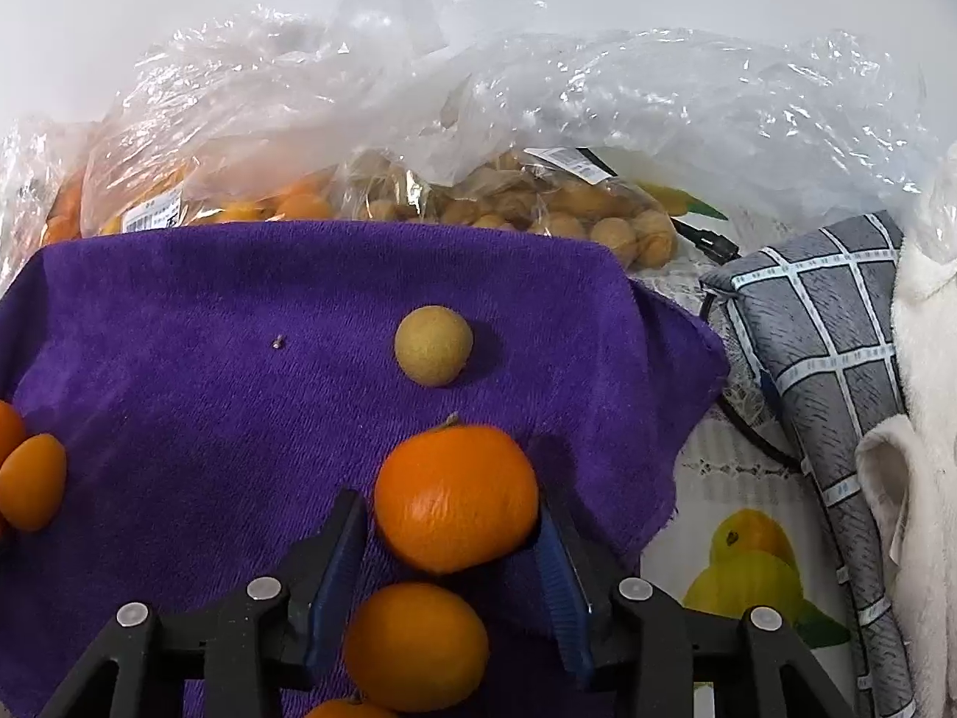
**Question:** Is the longan located at (432, 345) small enough across to fit a 1 cm opening? True or false?
**Answer:** False

**Question:** how far away is the grey checked cloth from the camera in this shot
Give it in cm. Number only.
**Answer:** 12.2

